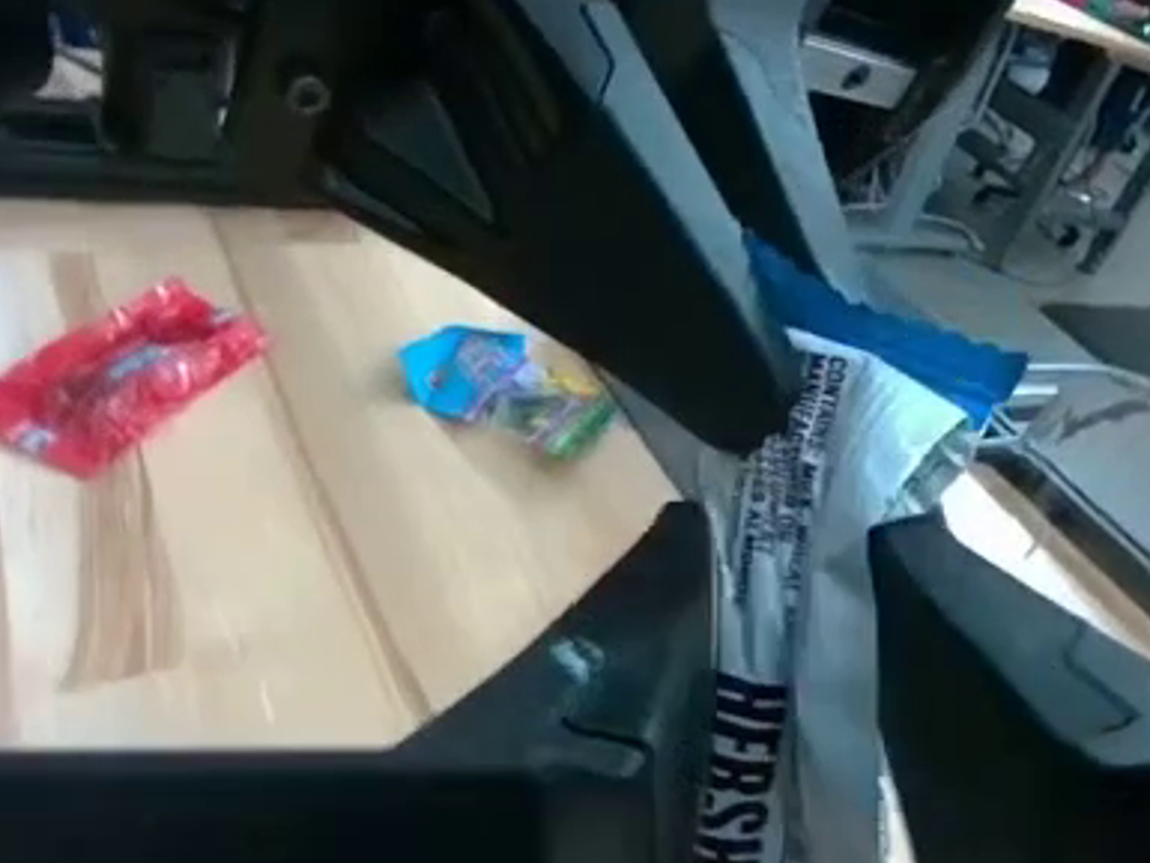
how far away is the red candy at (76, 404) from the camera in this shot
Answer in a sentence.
The depth is 351 millimetres.
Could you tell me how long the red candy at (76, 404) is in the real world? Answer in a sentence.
It comes to about 104 millimetres.
